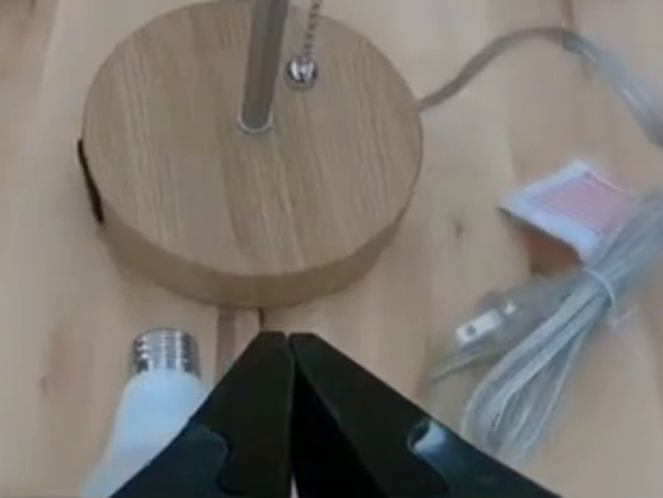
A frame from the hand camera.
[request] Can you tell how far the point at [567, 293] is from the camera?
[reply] 269 millimetres
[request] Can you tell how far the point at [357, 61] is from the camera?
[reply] 304 millimetres
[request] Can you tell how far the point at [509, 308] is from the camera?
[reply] 265 millimetres
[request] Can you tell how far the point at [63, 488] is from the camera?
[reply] 236 millimetres
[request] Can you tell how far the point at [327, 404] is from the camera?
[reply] 81 millimetres
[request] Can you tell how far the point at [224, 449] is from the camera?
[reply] 67 millimetres
